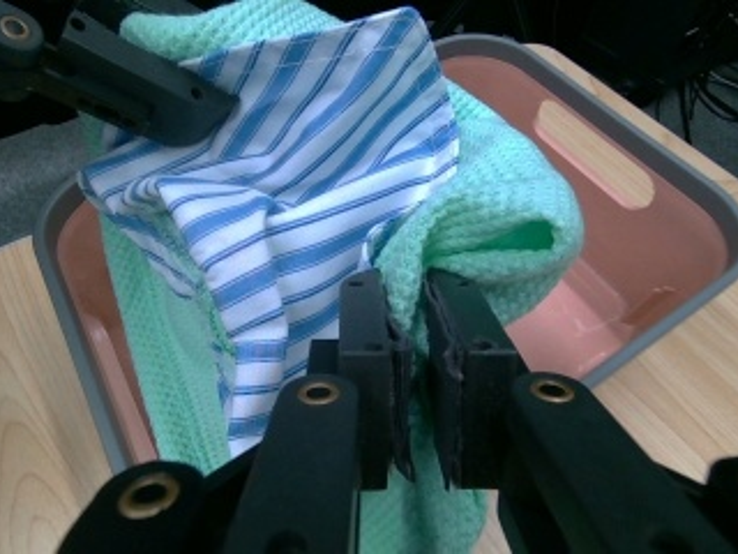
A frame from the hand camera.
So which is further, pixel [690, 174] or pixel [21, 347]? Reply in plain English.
Looking at pixel [690, 174] and pixel [21, 347], the one further back is pixel [21, 347].
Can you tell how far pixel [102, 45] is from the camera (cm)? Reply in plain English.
Pixel [102, 45] appears at a camera distance of 10.6 centimeters.
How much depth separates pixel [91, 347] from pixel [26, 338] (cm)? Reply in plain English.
Relative to the camera, pixel [26, 338] is deeper than pixel [91, 347] by 8.8 centimeters.
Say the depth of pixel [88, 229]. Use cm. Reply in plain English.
The depth of pixel [88, 229] is 22.8 centimeters.
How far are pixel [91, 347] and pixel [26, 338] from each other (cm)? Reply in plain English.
Measured point to point, pixel [91, 347] and pixel [26, 338] are 12.3 centimeters apart.
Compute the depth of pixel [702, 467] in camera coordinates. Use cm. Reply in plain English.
The camera sees pixel [702, 467] at a depth of 24.8 centimeters.
